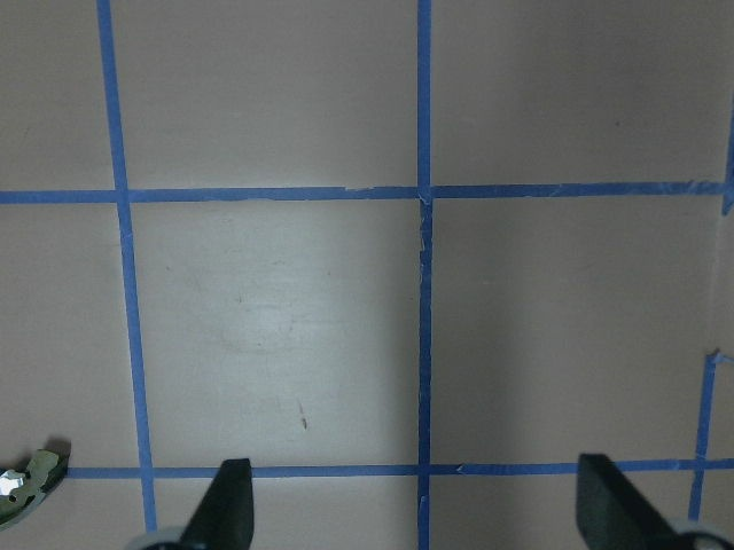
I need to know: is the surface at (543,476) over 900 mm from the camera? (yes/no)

no

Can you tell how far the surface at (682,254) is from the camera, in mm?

approx. 432 mm

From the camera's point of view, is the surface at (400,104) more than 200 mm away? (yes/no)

yes

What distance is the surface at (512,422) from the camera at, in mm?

approx. 458 mm

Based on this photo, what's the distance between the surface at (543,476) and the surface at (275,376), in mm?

approx. 249 mm

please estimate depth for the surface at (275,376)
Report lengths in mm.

approx. 450 mm

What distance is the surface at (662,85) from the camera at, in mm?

approx. 408 mm

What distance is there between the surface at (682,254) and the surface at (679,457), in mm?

approx. 180 mm

